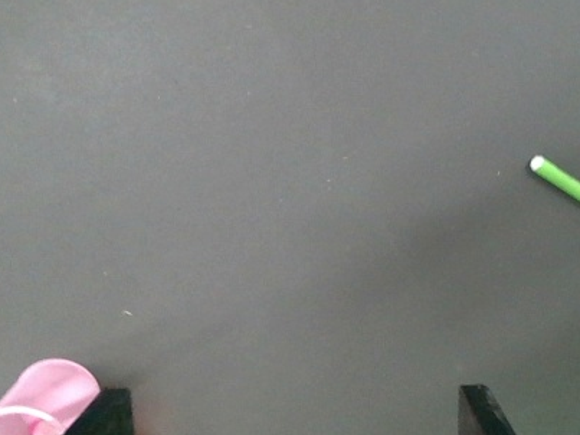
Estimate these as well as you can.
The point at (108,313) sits 56.8 centimeters from the camera.
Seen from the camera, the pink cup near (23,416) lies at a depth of 51.6 centimeters.
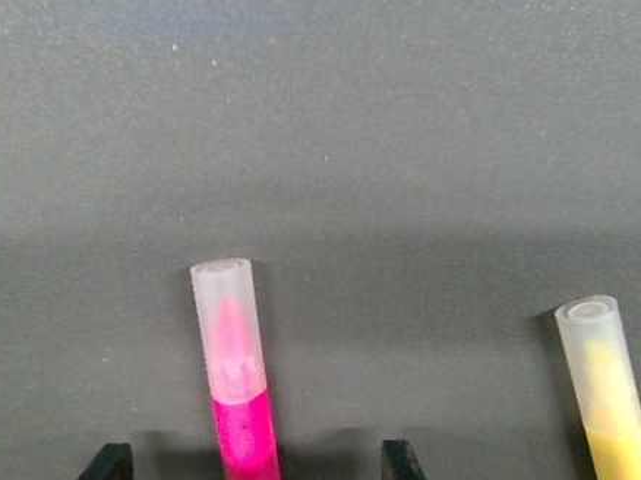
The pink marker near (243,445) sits 14.5 centimeters from the camera.
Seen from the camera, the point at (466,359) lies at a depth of 15.7 centimeters.
